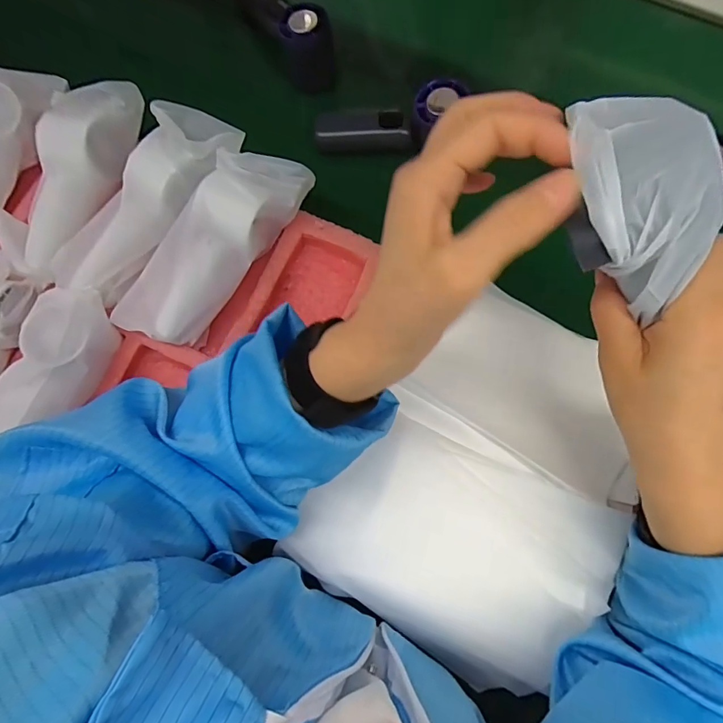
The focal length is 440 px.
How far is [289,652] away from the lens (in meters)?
0.25

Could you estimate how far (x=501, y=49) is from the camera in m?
0.84

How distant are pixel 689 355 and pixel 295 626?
0.27 meters

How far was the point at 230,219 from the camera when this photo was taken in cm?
35.5

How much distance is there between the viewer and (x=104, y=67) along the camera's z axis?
633mm

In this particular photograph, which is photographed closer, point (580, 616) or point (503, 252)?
point (503, 252)

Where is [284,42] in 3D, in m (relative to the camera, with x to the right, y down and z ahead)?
(-0.075, -0.310, 0.423)

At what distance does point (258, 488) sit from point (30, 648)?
141mm

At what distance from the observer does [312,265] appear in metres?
0.41

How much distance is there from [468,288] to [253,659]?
213mm

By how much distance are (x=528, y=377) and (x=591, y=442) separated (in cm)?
7.1

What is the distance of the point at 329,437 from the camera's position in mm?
255

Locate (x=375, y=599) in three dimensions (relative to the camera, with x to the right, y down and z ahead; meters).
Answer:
(0.011, 0.187, 0.342)

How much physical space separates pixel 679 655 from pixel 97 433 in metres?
0.38

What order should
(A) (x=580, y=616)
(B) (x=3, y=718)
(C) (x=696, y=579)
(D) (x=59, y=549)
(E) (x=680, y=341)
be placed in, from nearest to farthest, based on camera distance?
(B) (x=3, y=718) → (D) (x=59, y=549) → (E) (x=680, y=341) → (C) (x=696, y=579) → (A) (x=580, y=616)

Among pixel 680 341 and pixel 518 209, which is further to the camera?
pixel 680 341

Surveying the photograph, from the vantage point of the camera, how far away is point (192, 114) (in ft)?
1.24

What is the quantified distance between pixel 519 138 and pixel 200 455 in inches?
9.46

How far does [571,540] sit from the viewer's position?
0.34 m

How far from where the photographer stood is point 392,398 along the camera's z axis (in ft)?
1.07

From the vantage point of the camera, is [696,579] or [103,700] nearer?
[103,700]

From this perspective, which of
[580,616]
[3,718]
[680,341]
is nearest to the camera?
[3,718]

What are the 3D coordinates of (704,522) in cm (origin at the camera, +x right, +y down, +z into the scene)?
(19.1, 9.0, 24.2)
